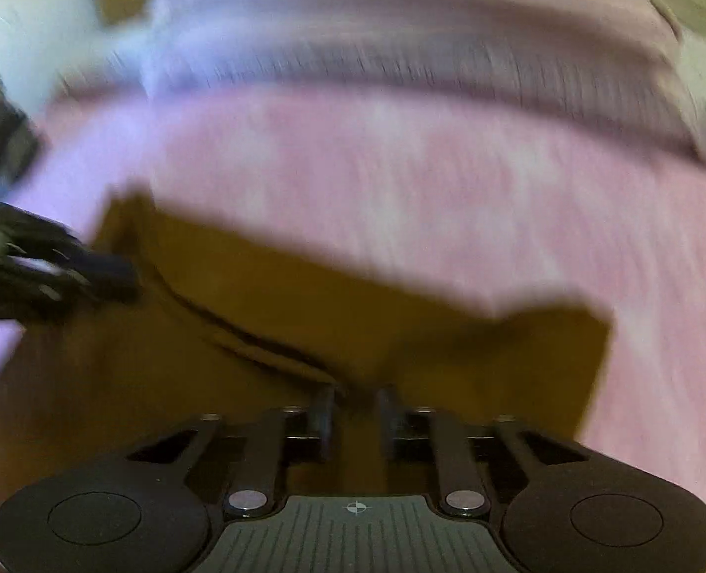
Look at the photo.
[request] how much farther is the point at (263,440) compared to the point at (376,565)
Roughly is fine.
[reply] Looks like 4 cm.
[request] What's the camera depth reading for the point at (473,95)? Roughly is fine.
[reply] 39 cm or so.
[request] Report the point-to-point distance between the point at (469,151) and the point at (224,345). Roughly is fine.
[reply] Roughly 29 cm.
